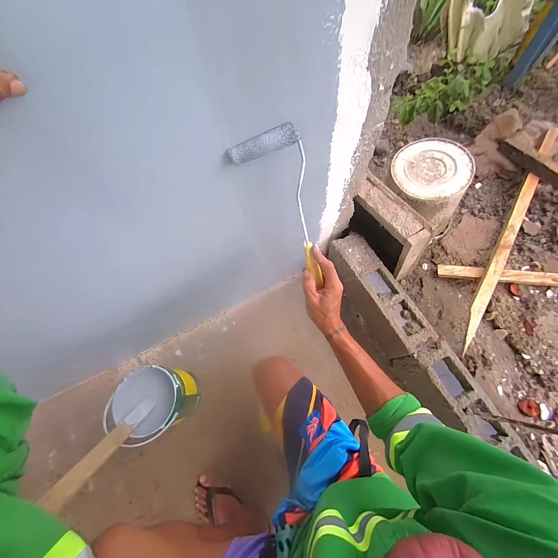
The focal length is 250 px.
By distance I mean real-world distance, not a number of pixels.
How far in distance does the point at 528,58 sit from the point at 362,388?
1762 mm

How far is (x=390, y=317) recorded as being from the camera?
70.5 centimetres

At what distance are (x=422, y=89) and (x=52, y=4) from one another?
1.396m

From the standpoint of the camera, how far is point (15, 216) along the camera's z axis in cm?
59.3

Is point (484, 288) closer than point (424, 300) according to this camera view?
Yes

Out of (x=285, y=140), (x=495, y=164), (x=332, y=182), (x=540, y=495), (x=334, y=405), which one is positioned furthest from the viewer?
(x=495, y=164)

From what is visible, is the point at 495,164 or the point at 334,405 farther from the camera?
the point at 495,164

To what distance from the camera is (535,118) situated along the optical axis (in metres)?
1.251

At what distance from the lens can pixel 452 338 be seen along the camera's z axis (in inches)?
36.31

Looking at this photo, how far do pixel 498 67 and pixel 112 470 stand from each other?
249.8 centimetres

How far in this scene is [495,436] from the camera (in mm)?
601

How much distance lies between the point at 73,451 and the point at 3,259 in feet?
2.048

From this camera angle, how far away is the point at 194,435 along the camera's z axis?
31.87 inches

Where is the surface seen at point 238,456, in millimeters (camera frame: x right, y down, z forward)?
(-126, 555, 794)

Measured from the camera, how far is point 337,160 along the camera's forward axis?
53.2cm

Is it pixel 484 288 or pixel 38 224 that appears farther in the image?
pixel 484 288

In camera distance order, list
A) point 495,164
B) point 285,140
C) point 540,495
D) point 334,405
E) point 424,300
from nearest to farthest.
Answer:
1. point 540,495
2. point 285,140
3. point 334,405
4. point 424,300
5. point 495,164

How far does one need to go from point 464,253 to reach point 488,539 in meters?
1.027

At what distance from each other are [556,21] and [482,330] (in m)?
1.355

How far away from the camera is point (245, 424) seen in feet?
2.731

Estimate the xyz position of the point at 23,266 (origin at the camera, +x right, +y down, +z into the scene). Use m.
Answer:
(-0.645, -0.032, 0.643)

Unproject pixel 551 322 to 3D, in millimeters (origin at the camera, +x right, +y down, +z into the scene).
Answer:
(902, 144, 842)

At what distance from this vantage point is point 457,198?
81.8 cm
